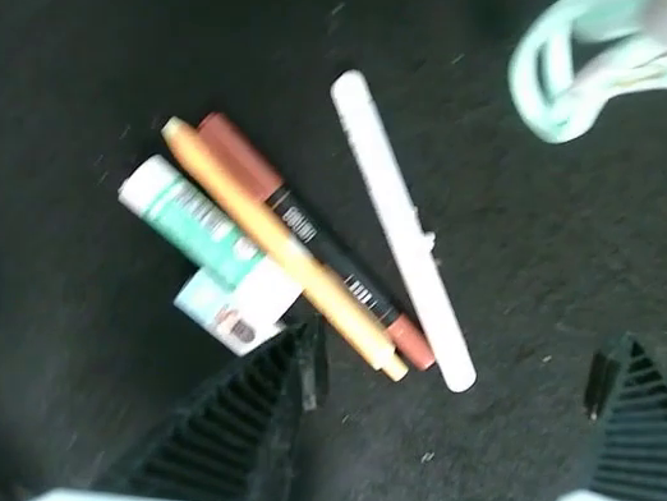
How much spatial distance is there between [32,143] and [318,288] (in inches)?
5.41

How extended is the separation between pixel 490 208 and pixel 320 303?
0.292 feet

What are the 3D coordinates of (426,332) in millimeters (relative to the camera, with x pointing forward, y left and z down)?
(259, -41, 37)

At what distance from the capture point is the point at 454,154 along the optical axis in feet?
0.85

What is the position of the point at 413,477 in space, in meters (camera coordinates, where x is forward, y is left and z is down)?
(0.274, -0.038, 0.106)

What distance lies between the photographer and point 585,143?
0.26 m

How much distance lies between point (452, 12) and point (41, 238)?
0.21 metres

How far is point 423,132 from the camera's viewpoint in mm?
258

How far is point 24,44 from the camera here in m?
0.25

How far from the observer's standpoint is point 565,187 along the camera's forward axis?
264 millimetres

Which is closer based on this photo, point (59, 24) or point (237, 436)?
point (237, 436)

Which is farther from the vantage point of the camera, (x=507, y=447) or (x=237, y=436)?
(x=507, y=447)

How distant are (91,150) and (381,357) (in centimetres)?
15.4

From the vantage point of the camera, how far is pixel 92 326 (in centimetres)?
26.1

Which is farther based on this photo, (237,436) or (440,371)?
(440,371)

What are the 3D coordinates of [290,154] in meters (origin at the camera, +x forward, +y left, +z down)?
(0.254, 0.019, -0.042)

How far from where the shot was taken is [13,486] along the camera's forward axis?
0.863 feet

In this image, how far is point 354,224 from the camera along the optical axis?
0.25 metres

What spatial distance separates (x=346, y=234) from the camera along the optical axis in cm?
25.2

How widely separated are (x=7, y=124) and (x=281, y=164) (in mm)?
117

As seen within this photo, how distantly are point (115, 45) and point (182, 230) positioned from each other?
0.09 m
